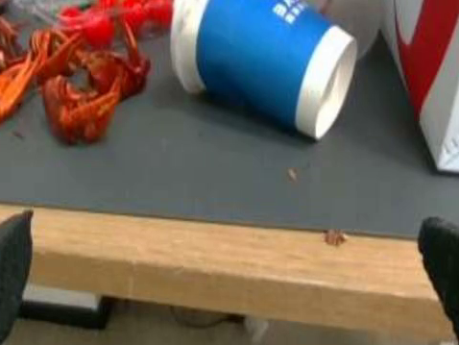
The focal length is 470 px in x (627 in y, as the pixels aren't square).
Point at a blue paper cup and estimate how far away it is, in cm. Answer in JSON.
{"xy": [249, 43], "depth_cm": 32.2}
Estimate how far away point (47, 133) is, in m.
0.354
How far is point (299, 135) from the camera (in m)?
0.340
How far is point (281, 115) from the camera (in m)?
0.332
